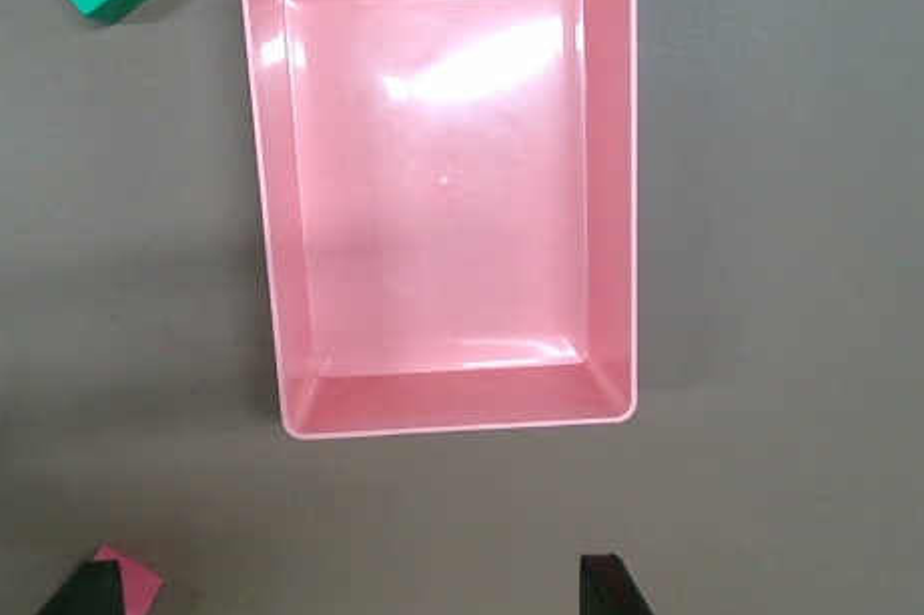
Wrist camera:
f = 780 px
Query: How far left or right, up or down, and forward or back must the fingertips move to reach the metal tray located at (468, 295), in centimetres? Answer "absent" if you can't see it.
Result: absent
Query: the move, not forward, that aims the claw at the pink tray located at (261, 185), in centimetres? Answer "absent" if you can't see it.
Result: Roughly 7.8 centimeters left and 8.5 centimeters up.
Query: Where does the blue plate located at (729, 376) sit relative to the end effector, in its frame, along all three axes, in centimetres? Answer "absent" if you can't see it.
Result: absent
